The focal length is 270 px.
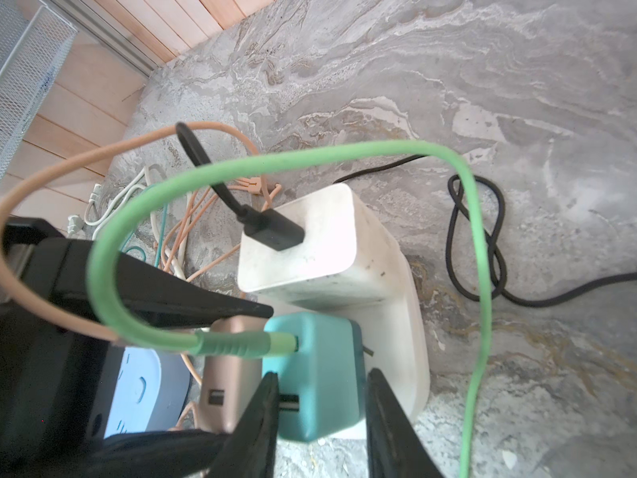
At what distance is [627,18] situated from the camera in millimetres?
137

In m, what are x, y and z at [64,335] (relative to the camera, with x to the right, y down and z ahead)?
(-0.089, 0.032, 0.094)

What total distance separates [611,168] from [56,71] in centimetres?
73.8

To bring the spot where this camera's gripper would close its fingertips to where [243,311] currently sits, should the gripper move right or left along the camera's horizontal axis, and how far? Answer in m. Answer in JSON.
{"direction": "left", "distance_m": 0.031}

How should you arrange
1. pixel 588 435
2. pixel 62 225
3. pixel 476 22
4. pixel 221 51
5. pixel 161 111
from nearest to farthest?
pixel 588 435 → pixel 476 22 → pixel 221 51 → pixel 161 111 → pixel 62 225

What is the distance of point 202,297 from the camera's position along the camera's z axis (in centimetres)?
11.1

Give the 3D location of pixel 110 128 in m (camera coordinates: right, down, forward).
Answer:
(-0.493, -0.245, 0.623)

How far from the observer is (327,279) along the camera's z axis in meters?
0.091

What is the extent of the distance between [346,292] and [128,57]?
0.793m

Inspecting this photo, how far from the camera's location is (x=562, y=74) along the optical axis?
0.146 metres

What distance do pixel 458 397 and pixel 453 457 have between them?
0.024m

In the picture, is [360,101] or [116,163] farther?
[116,163]

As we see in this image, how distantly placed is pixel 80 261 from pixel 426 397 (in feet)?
0.491

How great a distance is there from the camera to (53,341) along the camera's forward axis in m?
0.089

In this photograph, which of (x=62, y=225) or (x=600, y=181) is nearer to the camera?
(x=600, y=181)

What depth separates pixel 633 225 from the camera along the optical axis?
0.379 feet

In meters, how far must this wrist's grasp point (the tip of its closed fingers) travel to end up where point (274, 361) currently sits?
0.016

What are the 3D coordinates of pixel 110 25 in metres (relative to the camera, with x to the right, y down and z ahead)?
(-0.450, -0.433, 0.565)

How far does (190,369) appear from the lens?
9.07 inches

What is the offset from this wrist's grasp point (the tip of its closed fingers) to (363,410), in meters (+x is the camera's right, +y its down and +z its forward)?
(0.020, 0.016, 0.014)

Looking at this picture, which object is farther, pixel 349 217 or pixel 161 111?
pixel 161 111

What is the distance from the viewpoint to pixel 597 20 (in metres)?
0.144

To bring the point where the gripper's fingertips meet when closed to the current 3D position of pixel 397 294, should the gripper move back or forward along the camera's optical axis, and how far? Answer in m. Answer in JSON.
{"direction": "forward", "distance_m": 0.025}

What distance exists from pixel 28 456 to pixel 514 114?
0.250 metres

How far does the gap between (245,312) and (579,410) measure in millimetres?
141

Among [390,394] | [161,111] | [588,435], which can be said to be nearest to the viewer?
[390,394]

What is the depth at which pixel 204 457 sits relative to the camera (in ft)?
0.300
